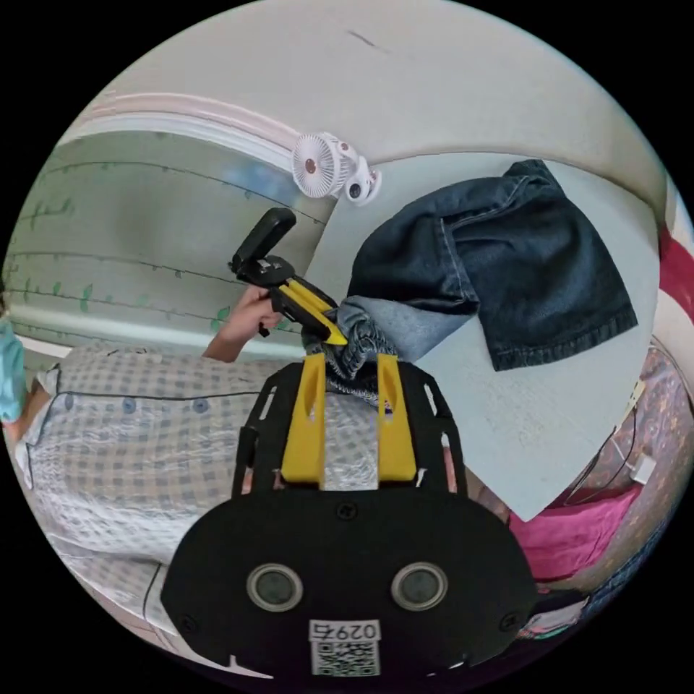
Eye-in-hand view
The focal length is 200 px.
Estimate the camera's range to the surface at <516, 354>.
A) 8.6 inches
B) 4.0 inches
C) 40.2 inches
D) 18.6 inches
A
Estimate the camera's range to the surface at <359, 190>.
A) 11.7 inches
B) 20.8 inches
B
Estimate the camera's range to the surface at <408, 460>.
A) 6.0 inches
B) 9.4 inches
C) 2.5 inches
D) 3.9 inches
C
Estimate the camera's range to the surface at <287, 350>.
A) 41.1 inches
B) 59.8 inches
A
